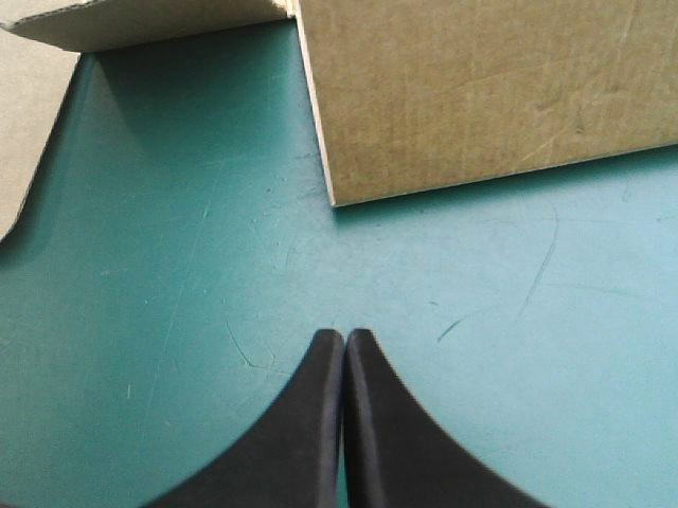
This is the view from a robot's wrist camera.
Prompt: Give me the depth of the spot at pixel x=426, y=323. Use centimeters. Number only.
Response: 19.8

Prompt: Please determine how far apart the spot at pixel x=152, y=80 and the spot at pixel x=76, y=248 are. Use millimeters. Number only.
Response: 82

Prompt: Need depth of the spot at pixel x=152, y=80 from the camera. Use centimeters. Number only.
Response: 23.9

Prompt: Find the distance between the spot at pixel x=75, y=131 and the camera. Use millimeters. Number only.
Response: 235

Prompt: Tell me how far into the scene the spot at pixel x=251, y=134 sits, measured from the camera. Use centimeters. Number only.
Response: 22.8

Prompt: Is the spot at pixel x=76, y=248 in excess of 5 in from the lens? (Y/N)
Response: Y

